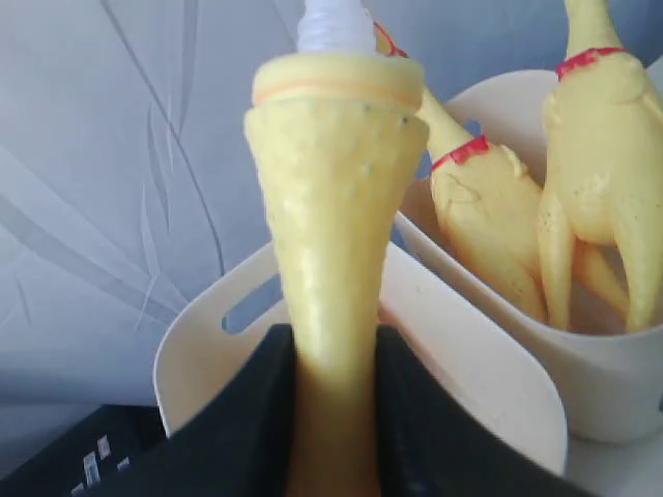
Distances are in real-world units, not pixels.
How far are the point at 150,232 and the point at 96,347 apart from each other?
0.167 metres

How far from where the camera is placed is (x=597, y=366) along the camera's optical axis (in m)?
0.267

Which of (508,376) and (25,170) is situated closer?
(508,376)

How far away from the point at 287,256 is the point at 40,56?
0.384 m

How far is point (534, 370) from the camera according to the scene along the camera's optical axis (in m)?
0.248

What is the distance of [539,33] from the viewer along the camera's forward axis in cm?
66.3

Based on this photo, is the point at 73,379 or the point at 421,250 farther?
the point at 73,379

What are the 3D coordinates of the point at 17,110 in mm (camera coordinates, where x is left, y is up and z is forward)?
(247, 90, 406)

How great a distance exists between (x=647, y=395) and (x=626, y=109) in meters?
0.171

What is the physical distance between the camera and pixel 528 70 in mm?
443

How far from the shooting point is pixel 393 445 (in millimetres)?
76

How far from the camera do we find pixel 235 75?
0.475m

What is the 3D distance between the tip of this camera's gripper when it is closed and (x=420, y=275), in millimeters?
212

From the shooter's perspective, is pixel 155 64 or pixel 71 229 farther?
pixel 71 229

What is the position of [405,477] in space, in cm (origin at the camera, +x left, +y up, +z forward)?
(-0.9, -3.2, 6.5)

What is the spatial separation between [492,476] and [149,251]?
50.9 cm

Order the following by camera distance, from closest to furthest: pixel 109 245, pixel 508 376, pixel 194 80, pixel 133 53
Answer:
pixel 508 376 → pixel 133 53 → pixel 194 80 → pixel 109 245

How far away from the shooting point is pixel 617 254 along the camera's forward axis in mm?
371

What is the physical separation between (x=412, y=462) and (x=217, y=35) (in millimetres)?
444

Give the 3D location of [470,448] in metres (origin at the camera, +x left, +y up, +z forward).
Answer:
(-0.019, -0.031, 0.070)

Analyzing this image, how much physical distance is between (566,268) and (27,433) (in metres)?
0.758

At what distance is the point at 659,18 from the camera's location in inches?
30.98

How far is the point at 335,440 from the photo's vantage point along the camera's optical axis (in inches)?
3.89

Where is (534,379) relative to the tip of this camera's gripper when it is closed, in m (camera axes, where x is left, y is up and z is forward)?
(-0.096, -0.043, 0.128)

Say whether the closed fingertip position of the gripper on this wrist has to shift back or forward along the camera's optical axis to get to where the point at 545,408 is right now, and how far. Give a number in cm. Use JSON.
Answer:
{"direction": "forward", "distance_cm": 11.6}

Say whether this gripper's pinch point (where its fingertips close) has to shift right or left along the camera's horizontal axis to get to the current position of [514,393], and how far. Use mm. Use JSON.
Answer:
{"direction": "right", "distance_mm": 94}

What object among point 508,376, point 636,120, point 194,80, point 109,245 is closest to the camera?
point 508,376
